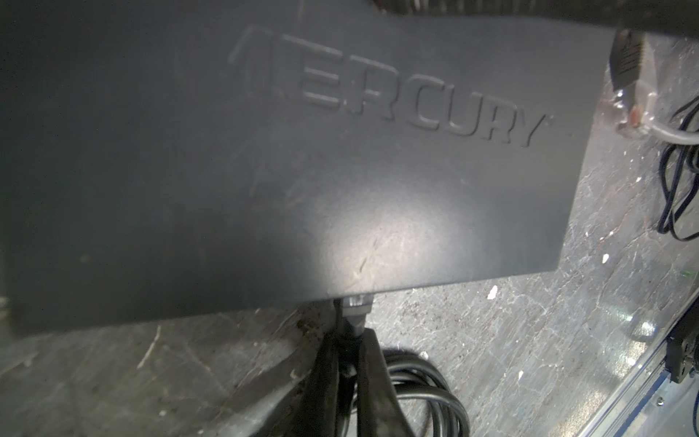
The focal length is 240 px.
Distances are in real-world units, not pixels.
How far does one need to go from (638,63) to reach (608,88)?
0.083 ft

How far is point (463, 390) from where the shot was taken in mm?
136

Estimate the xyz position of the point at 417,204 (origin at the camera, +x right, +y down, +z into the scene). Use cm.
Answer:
(2.2, -0.1, 7.8)

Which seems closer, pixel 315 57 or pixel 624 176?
pixel 315 57

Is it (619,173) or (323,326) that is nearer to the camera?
(323,326)

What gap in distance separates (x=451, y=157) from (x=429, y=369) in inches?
3.62

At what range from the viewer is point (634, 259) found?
0.190m

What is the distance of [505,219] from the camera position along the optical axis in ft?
0.310

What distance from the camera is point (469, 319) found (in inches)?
4.99

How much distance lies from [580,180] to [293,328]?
0.174m

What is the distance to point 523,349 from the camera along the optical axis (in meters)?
0.153

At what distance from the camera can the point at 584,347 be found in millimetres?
185

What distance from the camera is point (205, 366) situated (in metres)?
0.080

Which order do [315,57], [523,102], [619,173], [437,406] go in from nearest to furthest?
1. [315,57]
2. [523,102]
3. [437,406]
4. [619,173]

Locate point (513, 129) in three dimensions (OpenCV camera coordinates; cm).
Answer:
(5.9, -2.6, 8.7)

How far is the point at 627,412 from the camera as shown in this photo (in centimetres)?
24.9

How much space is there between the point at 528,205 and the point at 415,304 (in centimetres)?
6.0

